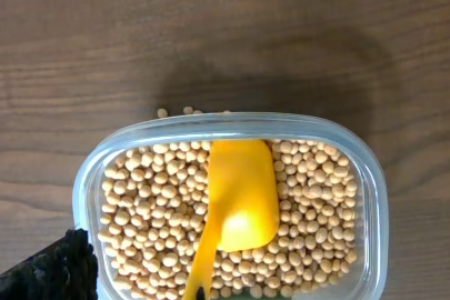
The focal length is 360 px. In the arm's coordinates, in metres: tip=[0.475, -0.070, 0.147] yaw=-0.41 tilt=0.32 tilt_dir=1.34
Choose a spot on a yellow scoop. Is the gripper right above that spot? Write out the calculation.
Yellow scoop: at (243, 202)
Going straight down, the gripper lands at: (272, 165)
Offset right in the image ~ -0.014 m
Offset up in the image ~ -0.015 m
Image right, in the arm's axes = (cos(yaw), sin(yaw)) = (cos(-0.41), sin(-0.41)) = (0.917, -0.399)
Image up, in the arm's axes = (-sin(yaw), cos(yaw)) = (0.399, 0.917)
Move = offset right * image right + offset up * image up = -0.014 * (0.917, -0.399) + (-0.015) * (0.399, 0.917) = (-0.019, -0.008) m
New position = tip + move = (0.475, -0.070) + (-0.019, -0.008) = (0.456, -0.078) m
Distance to move = sqrt((-0.019)**2 + (-0.008)**2) = 0.021 m
Lined up (within 0.02 m)? 0.021 >= 0.02, so no
